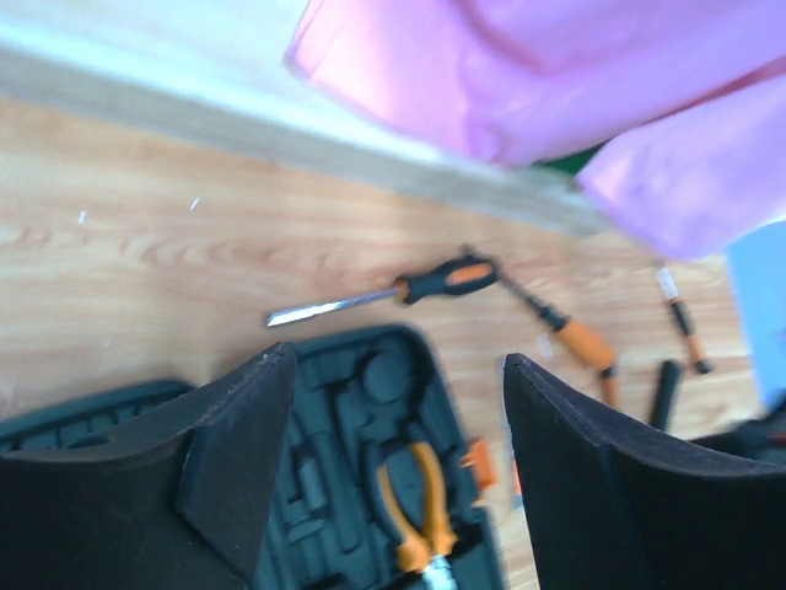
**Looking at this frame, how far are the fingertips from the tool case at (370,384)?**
7in

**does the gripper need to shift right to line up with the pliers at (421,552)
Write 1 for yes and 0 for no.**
1

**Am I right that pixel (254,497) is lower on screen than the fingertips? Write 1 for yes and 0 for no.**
1

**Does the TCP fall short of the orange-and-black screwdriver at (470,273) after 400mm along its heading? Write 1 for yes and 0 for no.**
0

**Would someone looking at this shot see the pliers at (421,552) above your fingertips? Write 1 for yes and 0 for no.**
0

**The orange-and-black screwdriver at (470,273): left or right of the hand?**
right

